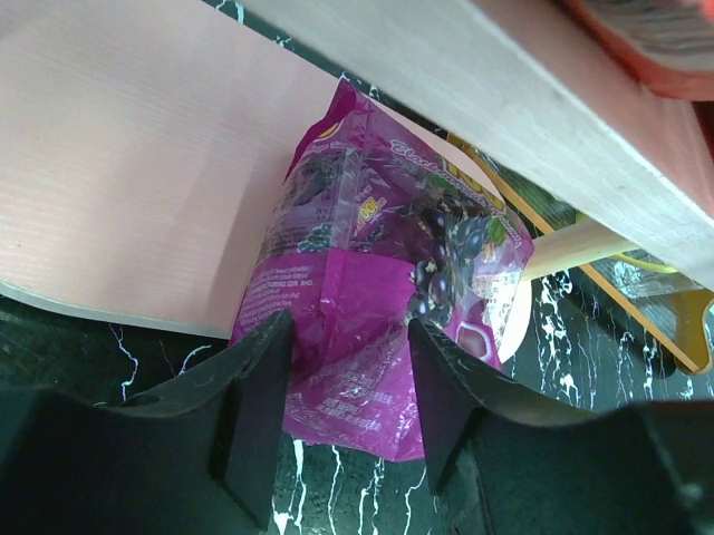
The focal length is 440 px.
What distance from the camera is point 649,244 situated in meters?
0.101

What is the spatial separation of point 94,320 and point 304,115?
0.517ft

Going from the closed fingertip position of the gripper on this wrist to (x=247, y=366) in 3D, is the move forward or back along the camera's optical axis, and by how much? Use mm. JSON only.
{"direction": "back", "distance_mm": 53}

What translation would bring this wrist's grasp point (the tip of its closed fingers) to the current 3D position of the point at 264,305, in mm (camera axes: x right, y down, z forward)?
(-31, -7, 5)

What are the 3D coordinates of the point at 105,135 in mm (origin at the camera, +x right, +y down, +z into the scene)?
(-107, -58, 182)

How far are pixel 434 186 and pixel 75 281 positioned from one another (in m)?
0.147

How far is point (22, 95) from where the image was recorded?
0.167 m

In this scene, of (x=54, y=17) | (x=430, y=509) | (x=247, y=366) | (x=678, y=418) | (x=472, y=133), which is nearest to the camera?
(x=678, y=418)

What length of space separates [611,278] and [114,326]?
1.719 feet

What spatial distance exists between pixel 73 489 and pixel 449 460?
0.078m

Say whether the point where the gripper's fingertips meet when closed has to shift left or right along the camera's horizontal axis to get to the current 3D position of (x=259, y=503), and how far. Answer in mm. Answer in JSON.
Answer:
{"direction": "left", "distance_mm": 20}

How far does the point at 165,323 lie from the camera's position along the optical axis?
0.590ft

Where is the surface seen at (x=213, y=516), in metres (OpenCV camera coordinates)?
(-0.024, 0.040, 0.070)

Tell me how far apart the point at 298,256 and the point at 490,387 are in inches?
3.49

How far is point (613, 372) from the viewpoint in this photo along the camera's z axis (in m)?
0.473

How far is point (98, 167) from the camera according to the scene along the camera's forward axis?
177 millimetres

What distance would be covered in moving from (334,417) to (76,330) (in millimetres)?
116

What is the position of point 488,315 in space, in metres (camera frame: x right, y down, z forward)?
(0.062, 0.021, 0.208)

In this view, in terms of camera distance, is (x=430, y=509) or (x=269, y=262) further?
(x=430, y=509)

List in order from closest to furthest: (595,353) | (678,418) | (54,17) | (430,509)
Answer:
(678,418) → (54,17) → (430,509) → (595,353)

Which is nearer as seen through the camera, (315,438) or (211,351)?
(315,438)

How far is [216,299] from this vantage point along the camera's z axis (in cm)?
19.2

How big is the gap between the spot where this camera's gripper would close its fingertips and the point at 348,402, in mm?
26

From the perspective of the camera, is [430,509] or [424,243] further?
[430,509]

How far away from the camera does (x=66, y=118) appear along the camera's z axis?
0.174 m

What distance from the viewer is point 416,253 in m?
0.165

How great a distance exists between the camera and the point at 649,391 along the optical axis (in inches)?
20.41
